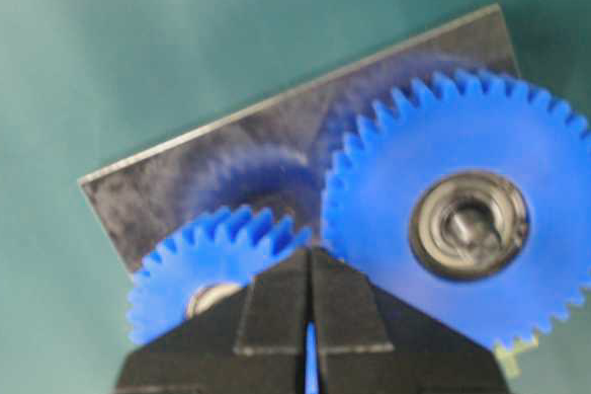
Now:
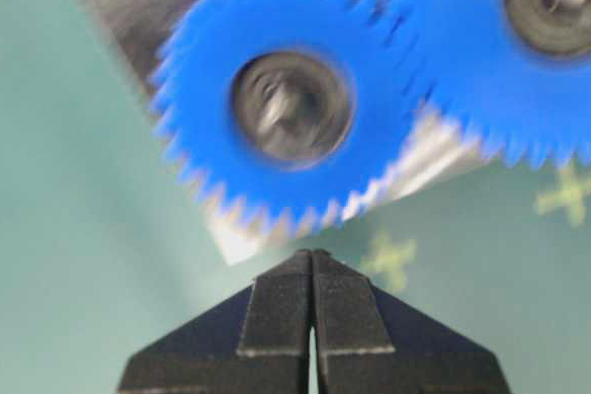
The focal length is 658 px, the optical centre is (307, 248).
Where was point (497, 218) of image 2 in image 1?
hidden
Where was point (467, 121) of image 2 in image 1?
hidden
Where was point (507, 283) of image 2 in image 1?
out of view
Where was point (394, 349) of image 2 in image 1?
on the gripper
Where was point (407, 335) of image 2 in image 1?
on the gripper
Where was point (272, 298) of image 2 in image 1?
on the gripper
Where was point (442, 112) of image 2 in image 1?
hidden
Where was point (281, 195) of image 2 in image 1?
hidden
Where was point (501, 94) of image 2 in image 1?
hidden
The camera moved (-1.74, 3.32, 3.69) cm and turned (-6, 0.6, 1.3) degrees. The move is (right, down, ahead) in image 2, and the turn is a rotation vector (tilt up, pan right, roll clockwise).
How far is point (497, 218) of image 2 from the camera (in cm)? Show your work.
Match in image 1: hidden, so can't triangulate
Depth ≈ 24.3 cm
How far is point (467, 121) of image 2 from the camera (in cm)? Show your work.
Match in image 1: hidden, so can't triangulate
Depth ≈ 15.9 cm
